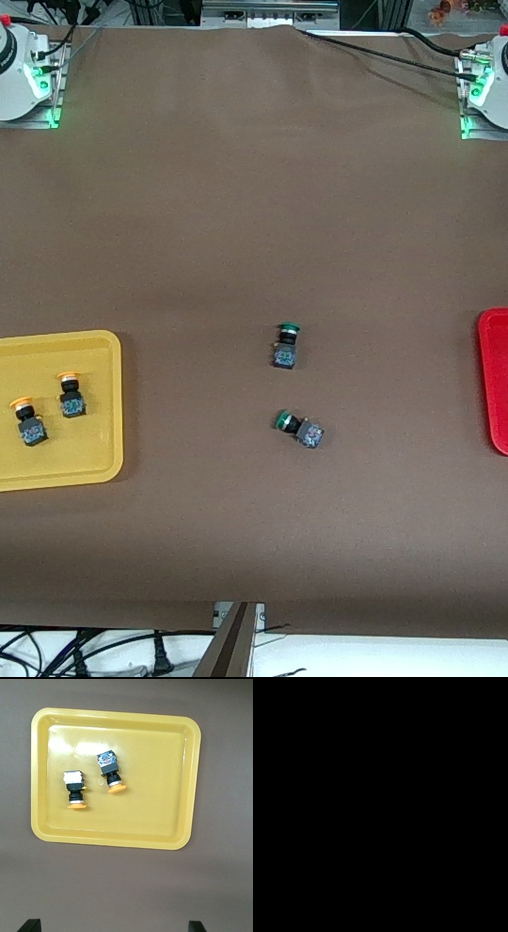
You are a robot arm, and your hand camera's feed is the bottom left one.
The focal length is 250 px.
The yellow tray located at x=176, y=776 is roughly 335 mm across.
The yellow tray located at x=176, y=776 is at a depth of 528 mm.
